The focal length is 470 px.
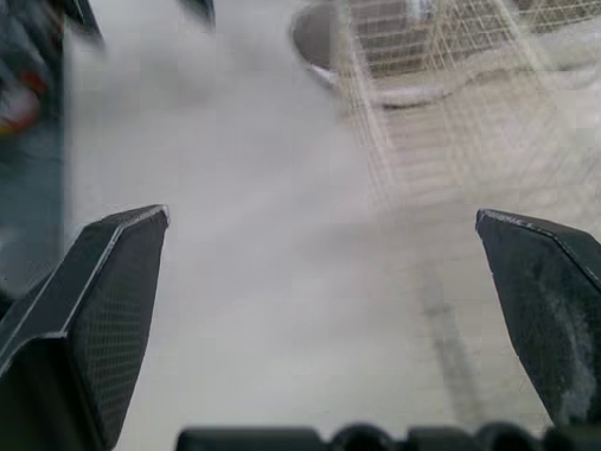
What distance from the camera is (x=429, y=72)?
1.165ft

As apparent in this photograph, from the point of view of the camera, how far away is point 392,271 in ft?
0.94

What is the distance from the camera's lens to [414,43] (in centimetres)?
33.3

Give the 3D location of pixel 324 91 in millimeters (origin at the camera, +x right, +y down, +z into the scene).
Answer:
(18, -105, 359)

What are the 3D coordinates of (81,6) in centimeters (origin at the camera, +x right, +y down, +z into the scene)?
(-14.1, -14.0, 28.5)

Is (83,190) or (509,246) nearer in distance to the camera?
(509,246)

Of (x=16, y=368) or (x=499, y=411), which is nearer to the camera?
(x=16, y=368)

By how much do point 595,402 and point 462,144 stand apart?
0.916ft

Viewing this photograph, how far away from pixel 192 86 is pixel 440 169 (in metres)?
0.20

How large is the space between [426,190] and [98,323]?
0.27 meters

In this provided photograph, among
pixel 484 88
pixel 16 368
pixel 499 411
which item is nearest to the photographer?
pixel 16 368

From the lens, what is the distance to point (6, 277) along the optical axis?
438 mm

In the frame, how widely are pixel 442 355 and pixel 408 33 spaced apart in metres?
0.22

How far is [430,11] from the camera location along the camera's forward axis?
12.38 inches

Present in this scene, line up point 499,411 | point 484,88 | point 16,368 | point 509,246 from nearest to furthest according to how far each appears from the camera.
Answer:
point 16,368 < point 509,246 < point 499,411 < point 484,88

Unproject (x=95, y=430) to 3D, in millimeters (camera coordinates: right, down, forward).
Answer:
(-30, 30, 68)

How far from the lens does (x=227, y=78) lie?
1.216 feet

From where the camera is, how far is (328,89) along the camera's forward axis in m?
0.36

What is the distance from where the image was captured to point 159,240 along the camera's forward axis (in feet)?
0.32

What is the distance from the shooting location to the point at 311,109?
35.2 centimetres

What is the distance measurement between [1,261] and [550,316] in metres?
0.49

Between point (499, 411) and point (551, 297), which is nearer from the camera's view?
point (551, 297)

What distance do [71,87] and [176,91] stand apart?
0.302ft
